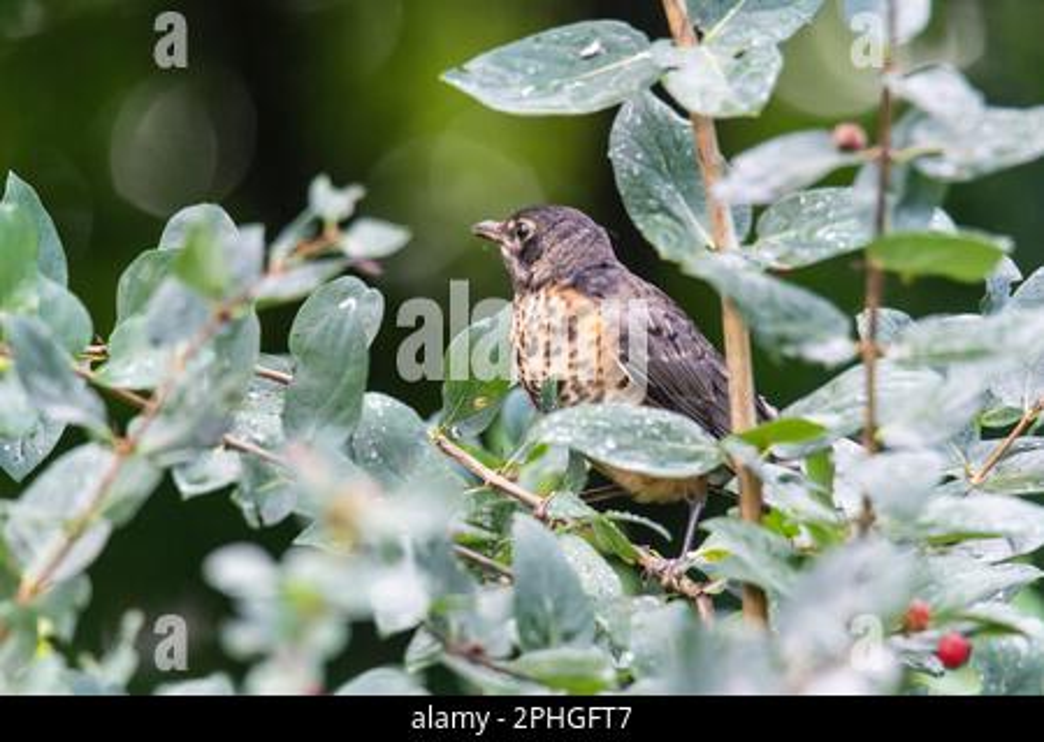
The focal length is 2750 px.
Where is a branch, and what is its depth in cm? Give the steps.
Pixel: (544, 518)
Endpoints: (432, 439), (708, 601)
Size in the image = √((708 - 432)² + (601 - 439)²) = 320 px
True size ≈ 9.4 cm
Depth = focal length × true size / size in the image = 2750 × 9.4 / 320 = 80.8 cm
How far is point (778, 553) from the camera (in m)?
0.654
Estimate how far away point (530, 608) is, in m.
0.650
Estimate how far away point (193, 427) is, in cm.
62.9
